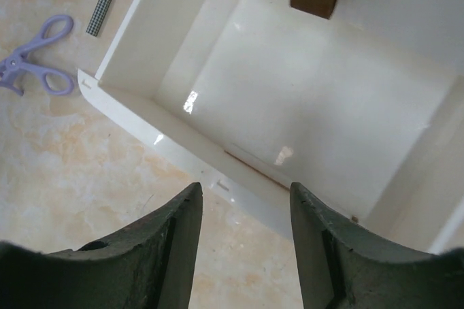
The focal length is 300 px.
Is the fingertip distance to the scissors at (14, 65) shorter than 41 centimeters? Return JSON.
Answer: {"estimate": true}
